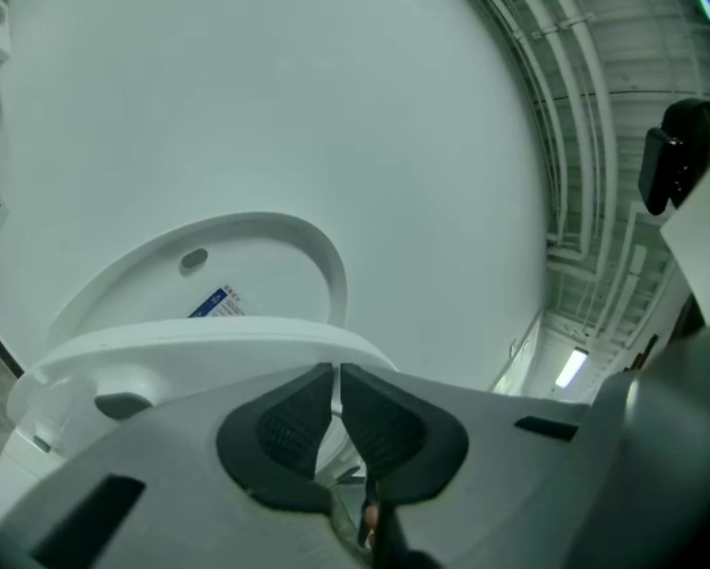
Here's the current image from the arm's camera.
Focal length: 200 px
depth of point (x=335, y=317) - 399 millimeters
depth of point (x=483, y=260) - 725 millimeters
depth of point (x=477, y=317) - 830 millimeters
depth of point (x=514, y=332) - 1321 millimeters
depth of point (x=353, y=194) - 372 millimeters
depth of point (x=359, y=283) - 441 millimeters
